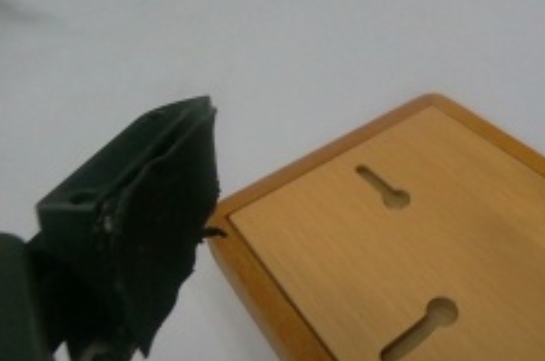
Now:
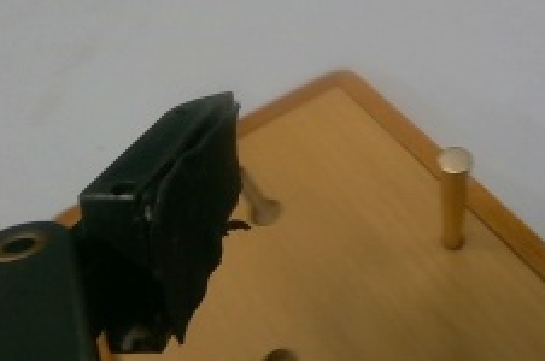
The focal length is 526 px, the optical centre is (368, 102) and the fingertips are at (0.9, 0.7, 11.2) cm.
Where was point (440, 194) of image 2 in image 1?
[542, 180]
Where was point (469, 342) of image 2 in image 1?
out of view
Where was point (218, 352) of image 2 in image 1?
[386, 301]
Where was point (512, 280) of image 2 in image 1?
out of view
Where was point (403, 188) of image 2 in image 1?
[508, 178]
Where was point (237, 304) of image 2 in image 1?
[391, 266]
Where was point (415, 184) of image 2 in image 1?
[517, 174]
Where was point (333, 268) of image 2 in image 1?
[466, 237]
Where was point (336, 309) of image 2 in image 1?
[476, 266]
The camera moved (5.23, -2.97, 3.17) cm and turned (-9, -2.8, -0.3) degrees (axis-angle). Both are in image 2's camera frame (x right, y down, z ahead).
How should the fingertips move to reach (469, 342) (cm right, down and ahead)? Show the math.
Same point in image 1: out of view, so can't triangulate
Depth ≈ 13.3 cm
Right of the camera = (x − centre x) × depth ÷ focal length = (469 − 368) × 13.3 ÷ 526 = 2.6 cm
Down from the camera = (y − centre y) × depth ÷ focal length = (342 − 102) × 13.3 ÷ 526 = 6.1 cm
From the fingertips = (right, down, depth) − fingertips = (2.6, 6.1, 13.3) − (0.9, 0.7, 11.2) = (1.7, 5.4, 2.1) cm
Is that point where the fingertips would close? no
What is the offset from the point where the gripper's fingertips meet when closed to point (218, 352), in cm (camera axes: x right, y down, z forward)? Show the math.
Same point in image 1: (386, 301)
Lens distortion: small
Without the rotation = (386, 301) rotated by (9, 2.8, 0.3) degrees = (410, 212)
Disparity in x = 410 − 218 = 192 px
Pixels from centre = 410 − 368 = 42 px
Depth = (focal length × move right − pixels from centre × move ahead) ÷ disparity = (526 × 5.23 − 42 × 3.17) ÷ 192 = (2750.98 − 133.14) ÷ 192 = 2617.84 ÷ 192 = 13.6 cm
Right of the camera = (x − centre x) × depth ÷ focal length = (218 − 368) × 13.6 ÷ 526 = -3.9 cm
Down from the camera = (y − centre y) × depth ÷ focal length = (352 − 102) × 13.6 ÷ 526 = 6.5 cm
From the fingertips = (right, down, depth) − fingertips = (-3.9, 6.5, 13.6) − (0.9, 0.7, 11.2) = (-4.8, 5.8, 2.4) cm
Is that point where the fingertips would close? no
